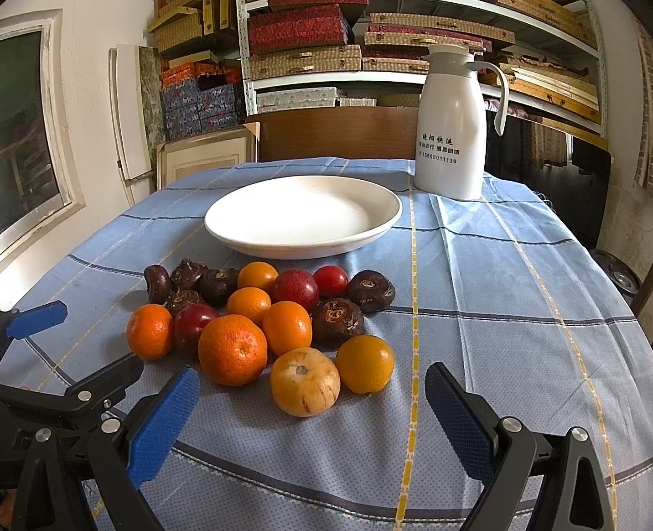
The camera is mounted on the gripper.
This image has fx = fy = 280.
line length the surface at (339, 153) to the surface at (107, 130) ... 48.1 inches
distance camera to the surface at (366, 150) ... 47.8 inches
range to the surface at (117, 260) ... 13.4 inches
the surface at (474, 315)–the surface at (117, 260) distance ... 18.3 inches
